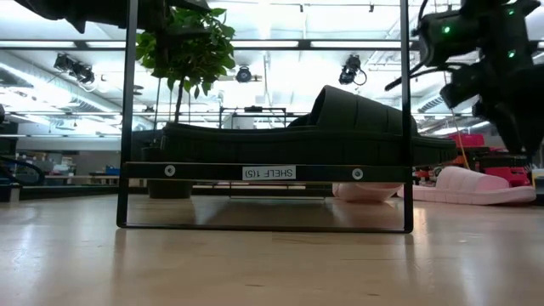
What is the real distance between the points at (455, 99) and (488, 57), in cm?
6.9
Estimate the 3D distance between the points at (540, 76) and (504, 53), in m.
0.086
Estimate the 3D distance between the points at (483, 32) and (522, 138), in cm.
16.0
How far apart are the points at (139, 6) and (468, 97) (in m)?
0.531
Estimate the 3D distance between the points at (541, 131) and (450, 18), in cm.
19.1
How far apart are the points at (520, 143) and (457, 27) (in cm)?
19.5
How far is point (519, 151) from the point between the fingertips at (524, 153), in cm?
2.7
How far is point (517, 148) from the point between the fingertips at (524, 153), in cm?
2.8
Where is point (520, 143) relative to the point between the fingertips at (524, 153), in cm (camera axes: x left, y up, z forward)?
-1.6, 1.5, 2.3
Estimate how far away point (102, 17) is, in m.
0.439
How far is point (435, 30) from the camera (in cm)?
39.2
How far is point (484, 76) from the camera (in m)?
0.387
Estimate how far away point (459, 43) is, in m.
0.394
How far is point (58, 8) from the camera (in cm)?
43.2
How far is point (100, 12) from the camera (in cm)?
43.2
